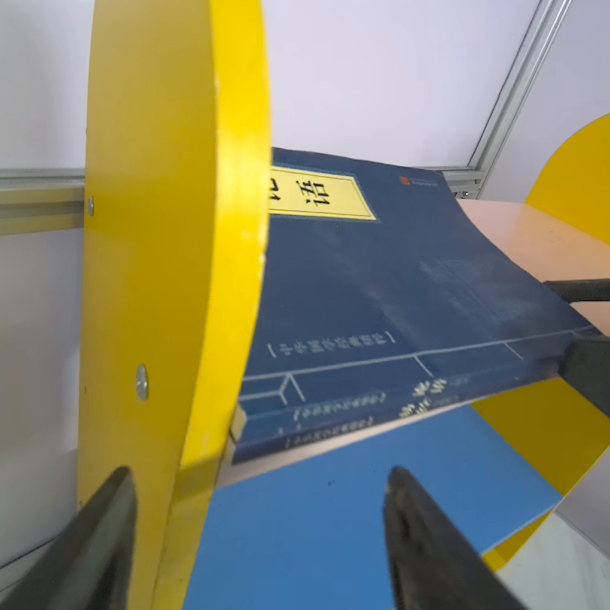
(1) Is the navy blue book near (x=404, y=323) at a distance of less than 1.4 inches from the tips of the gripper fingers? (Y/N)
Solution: N
